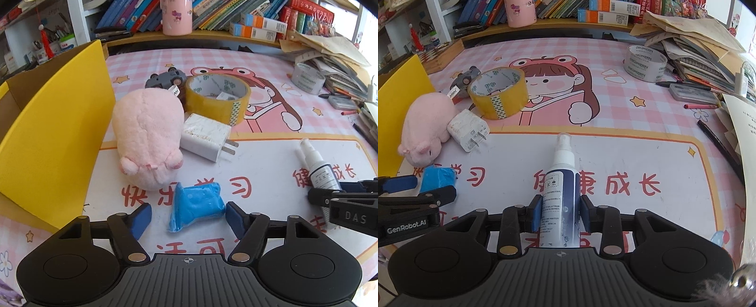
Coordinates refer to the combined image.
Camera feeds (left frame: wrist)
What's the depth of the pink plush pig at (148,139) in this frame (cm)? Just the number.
13.5

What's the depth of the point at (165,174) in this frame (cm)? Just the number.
14.3

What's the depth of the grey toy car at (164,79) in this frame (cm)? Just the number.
22.6

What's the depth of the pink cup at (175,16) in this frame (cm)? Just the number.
34.6

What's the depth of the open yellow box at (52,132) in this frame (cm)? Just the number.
11.2

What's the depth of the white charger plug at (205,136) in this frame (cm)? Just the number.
18.3

